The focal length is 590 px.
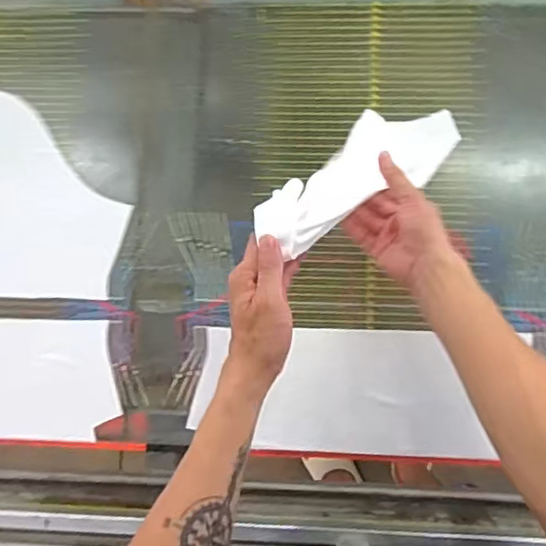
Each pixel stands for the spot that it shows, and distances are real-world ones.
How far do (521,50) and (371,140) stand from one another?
20.9cm

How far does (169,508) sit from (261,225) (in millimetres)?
236

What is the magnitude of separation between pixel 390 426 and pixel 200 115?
444 mm

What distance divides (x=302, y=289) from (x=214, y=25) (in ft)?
1.143

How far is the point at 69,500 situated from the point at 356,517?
1.096 ft

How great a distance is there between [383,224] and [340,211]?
82mm

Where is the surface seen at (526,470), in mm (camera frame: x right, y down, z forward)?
(198, 151, 445)

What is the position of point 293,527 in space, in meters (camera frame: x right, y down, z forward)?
(0.028, 0.270, 0.658)

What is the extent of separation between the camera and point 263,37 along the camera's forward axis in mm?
727

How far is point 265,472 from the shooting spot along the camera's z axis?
4.562 feet

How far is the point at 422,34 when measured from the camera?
0.674m

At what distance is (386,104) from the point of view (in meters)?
0.694

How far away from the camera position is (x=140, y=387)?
2.391ft

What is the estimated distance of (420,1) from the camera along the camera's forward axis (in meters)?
0.672

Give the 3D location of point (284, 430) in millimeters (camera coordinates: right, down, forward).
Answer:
(19, 170, 668)

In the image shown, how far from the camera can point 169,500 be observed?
0.475 m

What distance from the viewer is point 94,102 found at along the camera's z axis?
29.77 inches

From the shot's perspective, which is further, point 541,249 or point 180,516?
point 541,249

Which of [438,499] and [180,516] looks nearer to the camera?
[180,516]

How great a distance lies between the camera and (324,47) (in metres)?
0.715
